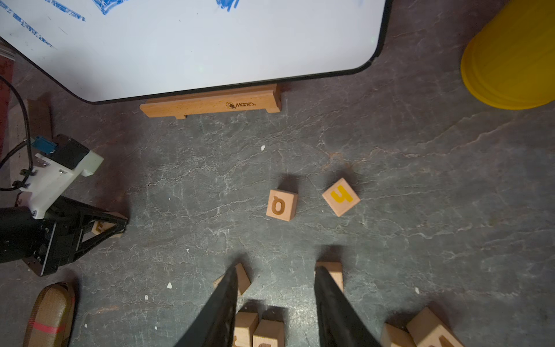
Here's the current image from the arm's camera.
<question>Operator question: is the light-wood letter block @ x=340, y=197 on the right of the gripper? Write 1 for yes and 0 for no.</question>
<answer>1</answer>
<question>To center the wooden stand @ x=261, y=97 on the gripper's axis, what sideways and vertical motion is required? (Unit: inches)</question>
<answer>To line the gripper up with the wooden stand @ x=261, y=97 in its own frame, it should move 0.6 inches left and 2.3 inches up.</answer>
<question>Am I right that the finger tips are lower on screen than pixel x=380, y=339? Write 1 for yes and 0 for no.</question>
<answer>0.</answer>
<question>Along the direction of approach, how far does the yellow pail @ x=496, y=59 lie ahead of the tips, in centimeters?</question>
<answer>Approximately 13.3 centimeters.</answer>
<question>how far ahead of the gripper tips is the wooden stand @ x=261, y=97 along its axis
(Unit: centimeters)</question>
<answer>Roughly 16.4 centimeters ahead of the tips.</answer>
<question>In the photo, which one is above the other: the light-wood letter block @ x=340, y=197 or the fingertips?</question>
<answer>In the photo, the light-wood letter block @ x=340, y=197 is above the fingertips.</answer>
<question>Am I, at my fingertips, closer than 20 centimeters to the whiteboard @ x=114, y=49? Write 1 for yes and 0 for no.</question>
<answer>0</answer>
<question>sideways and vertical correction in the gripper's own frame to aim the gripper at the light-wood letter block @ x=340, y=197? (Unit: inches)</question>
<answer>It's 2.7 inches right and 1.2 inches down in the gripper's frame.</answer>
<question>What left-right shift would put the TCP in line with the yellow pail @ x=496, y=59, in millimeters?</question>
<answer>Should be 195 millimeters right.</answer>
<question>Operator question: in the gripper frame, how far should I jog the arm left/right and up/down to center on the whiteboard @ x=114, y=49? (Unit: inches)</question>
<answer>The in-plane displacement from the gripper axis to the whiteboard @ x=114, y=49 amounts to 7.1 inches left and 4.0 inches up.</answer>
